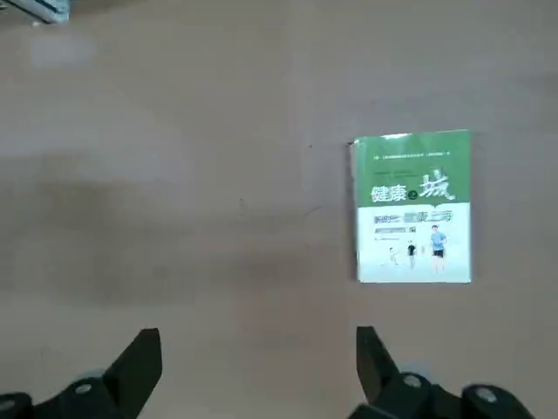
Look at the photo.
How big is the gap between the gripper tips and the green book @ (412, 206) (meters)?
approx 0.441 m
